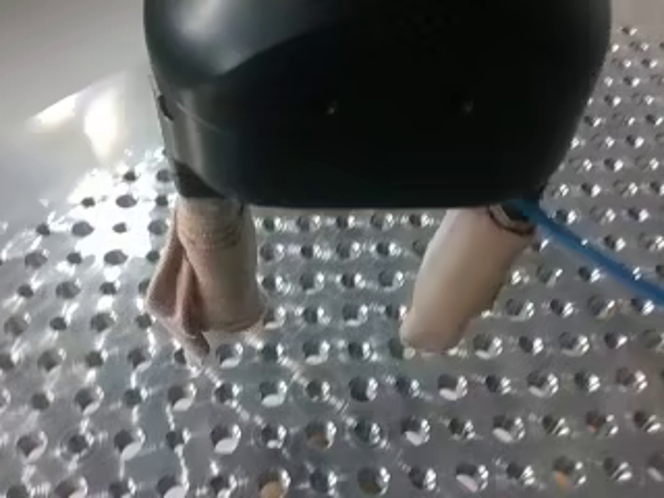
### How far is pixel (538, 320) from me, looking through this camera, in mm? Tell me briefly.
The distance between the lens and pixel (538, 320) is 216 millimeters.

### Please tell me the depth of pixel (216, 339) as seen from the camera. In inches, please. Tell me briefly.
Pixel (216, 339) sits 8.1 inches from the camera.

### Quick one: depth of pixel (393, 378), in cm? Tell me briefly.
Pixel (393, 378) sits 19.9 centimeters from the camera.

